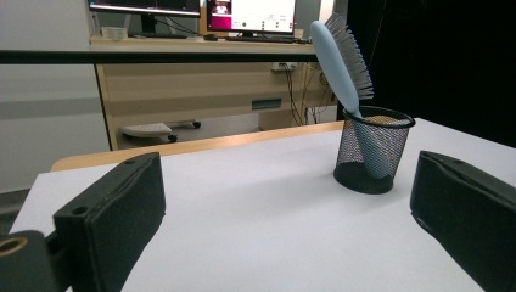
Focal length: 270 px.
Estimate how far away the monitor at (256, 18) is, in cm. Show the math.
True size ≈ 59.5 cm
Edge pixels: (207, 18), (293, 18)
Size in pixels = 293 - 207 = 86 px
Distance = focal length · true size / size in pixels = 270 · 59.5 / 86 = 186.8 cm
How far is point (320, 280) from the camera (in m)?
0.22
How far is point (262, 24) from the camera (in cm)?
177.3
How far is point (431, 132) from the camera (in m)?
0.60
